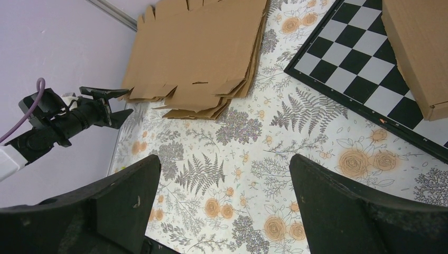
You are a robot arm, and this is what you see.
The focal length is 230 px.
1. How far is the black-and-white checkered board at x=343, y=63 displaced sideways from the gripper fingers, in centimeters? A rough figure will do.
right by 20
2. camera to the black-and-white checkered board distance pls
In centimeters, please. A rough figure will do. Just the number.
38
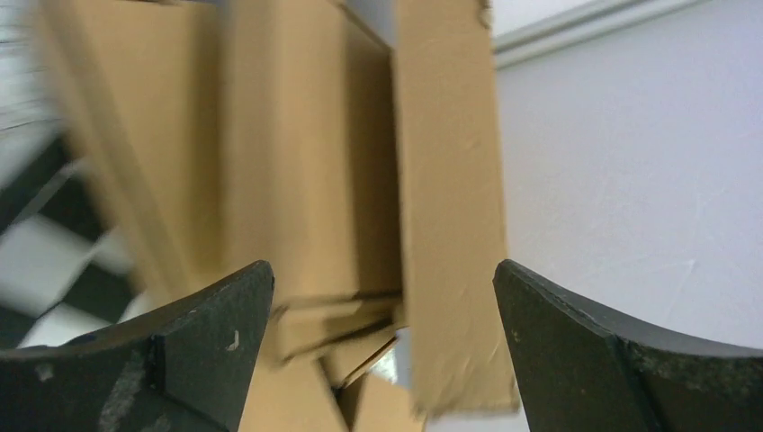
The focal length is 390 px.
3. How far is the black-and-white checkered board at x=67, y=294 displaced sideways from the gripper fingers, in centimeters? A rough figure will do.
left by 17
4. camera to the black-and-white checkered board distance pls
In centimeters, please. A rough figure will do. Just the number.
21
